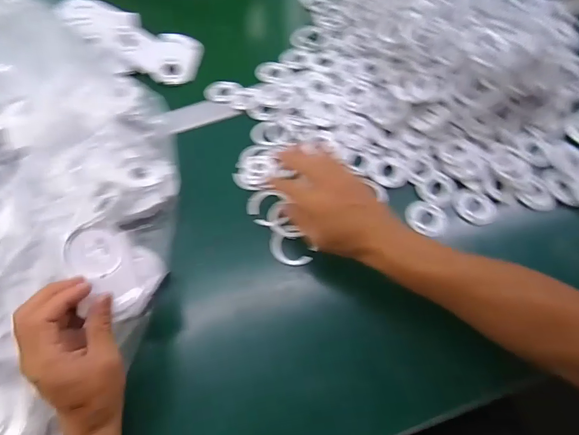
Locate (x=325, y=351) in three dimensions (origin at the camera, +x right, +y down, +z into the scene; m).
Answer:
(0.041, 0.157, 0.436)

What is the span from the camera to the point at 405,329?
44.3 centimetres

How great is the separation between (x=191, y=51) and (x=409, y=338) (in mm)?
519

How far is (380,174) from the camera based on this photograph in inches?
19.34

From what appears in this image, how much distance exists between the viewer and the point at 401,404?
0.42 m

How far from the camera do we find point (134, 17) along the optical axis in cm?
59.0

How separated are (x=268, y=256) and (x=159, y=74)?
0.34 meters

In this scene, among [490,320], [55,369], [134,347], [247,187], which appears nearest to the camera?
[55,369]

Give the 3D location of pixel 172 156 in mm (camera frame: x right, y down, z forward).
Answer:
(-154, -80, 474)

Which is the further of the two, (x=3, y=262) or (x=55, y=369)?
(x=3, y=262)

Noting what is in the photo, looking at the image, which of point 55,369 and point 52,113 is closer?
point 55,369

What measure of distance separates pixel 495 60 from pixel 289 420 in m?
0.49

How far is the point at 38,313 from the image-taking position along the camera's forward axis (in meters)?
0.29

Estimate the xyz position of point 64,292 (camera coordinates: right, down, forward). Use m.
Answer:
(-0.188, 0.063, 0.297)

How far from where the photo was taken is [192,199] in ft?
1.53

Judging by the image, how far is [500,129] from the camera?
19.19 inches

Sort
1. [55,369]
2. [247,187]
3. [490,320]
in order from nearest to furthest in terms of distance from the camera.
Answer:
[55,369] < [490,320] < [247,187]

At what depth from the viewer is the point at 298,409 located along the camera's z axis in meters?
0.42

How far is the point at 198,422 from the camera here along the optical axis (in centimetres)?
41.6

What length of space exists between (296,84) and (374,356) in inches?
15.08

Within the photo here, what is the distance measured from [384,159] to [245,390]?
0.34 meters

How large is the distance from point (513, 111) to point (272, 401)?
476mm

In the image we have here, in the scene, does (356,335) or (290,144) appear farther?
(290,144)
